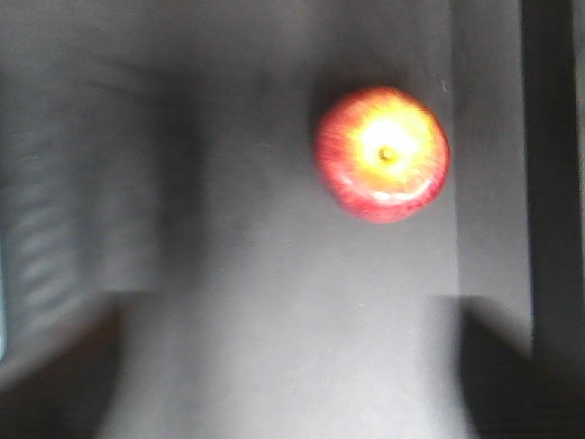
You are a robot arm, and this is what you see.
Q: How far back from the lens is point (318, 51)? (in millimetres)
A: That's 358 millimetres.
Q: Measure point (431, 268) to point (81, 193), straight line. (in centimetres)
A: The distance is about 23.3 centimetres.
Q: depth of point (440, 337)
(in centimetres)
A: Estimated at 35.0 centimetres.
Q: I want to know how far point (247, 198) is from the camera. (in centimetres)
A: It's 36.3 centimetres away.
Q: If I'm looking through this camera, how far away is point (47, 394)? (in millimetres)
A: It's roughly 83 millimetres from the lens.
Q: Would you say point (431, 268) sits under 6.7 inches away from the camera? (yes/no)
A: no
